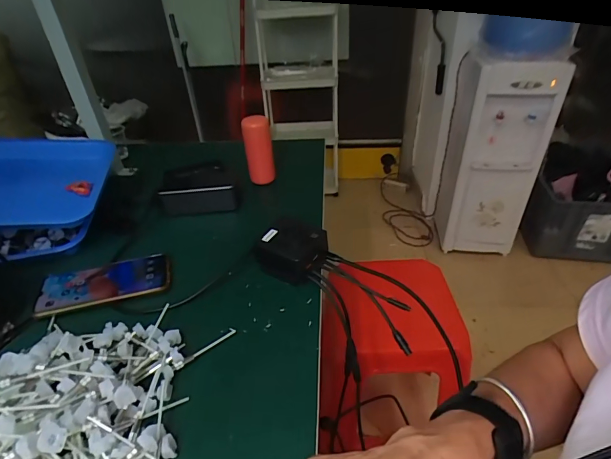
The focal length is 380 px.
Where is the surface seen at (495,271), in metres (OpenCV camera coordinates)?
(0.895, 0.199, 1.777)

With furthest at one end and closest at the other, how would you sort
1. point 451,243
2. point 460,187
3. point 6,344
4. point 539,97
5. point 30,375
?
1. point 451,243
2. point 460,187
3. point 539,97
4. point 6,344
5. point 30,375

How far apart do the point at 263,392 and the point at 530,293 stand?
1720 millimetres

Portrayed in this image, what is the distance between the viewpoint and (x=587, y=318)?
0.290m

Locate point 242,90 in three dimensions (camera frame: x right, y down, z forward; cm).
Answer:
(-30.5, -67.8, 183.3)

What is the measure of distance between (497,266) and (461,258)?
160 millimetres

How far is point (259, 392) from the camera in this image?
386 millimetres

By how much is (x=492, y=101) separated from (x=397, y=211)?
0.917 metres

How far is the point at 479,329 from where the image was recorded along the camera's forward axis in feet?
4.823

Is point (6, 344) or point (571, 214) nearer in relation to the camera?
point (6, 344)

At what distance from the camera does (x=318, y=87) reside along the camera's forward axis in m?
1.986

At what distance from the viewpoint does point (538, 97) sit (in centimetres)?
135.3

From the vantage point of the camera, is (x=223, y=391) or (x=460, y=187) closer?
(x=223, y=391)

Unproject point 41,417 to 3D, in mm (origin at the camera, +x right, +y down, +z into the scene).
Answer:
(-219, 156, 312)

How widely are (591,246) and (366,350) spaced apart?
1527mm

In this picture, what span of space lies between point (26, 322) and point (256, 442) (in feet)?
1.135

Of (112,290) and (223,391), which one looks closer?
(223,391)

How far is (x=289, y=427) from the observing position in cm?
35.3

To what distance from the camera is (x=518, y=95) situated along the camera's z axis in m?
1.386

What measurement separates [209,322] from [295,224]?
0.598ft

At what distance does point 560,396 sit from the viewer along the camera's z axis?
0.297 m

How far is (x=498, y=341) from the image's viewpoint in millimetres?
1405

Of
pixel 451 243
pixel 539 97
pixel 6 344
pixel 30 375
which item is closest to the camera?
pixel 30 375
